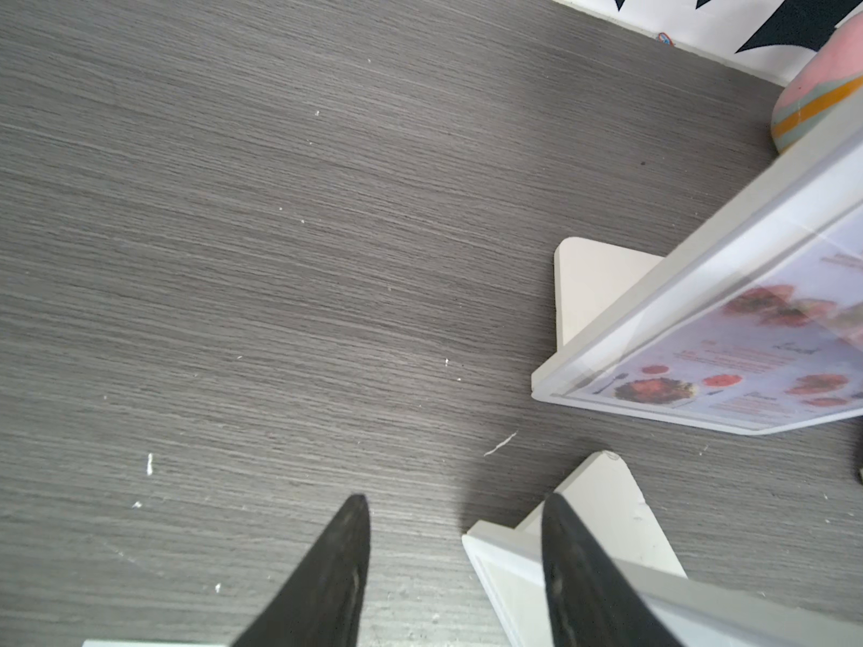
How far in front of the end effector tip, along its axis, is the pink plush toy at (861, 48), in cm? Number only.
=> 23.0
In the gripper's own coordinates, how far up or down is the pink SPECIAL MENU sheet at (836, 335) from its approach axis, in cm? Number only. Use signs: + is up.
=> 2.1
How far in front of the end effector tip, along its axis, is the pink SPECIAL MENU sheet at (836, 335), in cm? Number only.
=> 5.1
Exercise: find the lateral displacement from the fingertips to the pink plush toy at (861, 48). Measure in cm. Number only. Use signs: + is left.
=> -28.0
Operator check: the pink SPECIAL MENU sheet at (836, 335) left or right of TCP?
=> right
